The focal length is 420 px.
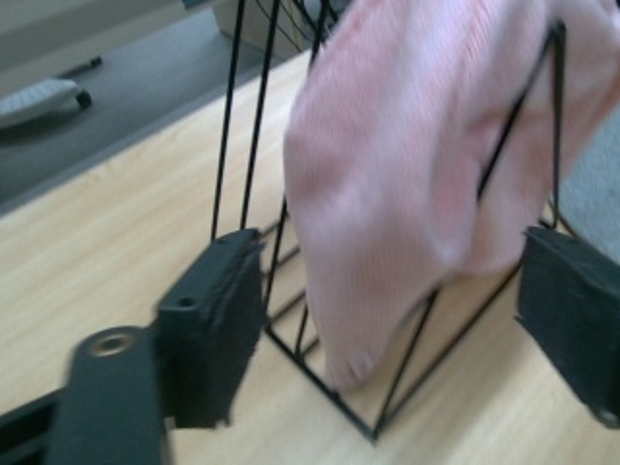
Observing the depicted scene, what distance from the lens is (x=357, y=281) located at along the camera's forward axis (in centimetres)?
15.9

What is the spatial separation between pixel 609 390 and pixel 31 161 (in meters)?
1.755

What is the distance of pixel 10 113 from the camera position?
1.535 meters

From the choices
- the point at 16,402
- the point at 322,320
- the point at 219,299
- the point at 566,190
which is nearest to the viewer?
the point at 219,299

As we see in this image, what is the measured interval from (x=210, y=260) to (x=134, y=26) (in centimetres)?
139.7

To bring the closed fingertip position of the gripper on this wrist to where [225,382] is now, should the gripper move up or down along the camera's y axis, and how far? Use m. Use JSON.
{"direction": "down", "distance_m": 0.021}

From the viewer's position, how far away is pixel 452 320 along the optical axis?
0.827 ft

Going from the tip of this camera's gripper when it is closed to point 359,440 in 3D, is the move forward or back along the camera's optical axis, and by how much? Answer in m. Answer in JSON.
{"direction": "forward", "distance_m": 0.106}

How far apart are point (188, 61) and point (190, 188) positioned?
1.645 meters

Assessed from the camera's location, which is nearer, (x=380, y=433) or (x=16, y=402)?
(x=380, y=433)

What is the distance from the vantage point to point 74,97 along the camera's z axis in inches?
65.25

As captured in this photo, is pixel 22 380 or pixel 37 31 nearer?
pixel 22 380

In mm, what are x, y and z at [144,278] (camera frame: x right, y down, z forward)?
(-119, 33, 316)

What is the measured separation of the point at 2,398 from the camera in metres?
0.272

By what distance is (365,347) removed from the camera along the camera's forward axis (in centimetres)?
18.8

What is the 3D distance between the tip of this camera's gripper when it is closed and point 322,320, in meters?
0.075

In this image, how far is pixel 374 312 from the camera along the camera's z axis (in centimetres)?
16.9

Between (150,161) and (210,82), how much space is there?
4.550ft

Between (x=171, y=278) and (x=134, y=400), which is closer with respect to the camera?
(x=134, y=400)

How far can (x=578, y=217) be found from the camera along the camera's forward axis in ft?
0.915

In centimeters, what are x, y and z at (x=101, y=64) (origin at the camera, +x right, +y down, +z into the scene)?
(-89.2, -72.2, 188.6)

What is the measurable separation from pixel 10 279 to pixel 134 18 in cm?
114.8

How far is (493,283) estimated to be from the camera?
0.263 m

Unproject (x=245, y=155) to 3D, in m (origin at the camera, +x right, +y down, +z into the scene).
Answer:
(-0.058, -0.070, 0.392)

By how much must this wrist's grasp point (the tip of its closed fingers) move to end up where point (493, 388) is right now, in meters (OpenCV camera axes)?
(0.081, 0.078, 0.110)

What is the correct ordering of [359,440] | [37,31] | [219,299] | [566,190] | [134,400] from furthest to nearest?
[37,31] → [566,190] → [359,440] → [219,299] → [134,400]

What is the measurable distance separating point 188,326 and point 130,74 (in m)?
1.990
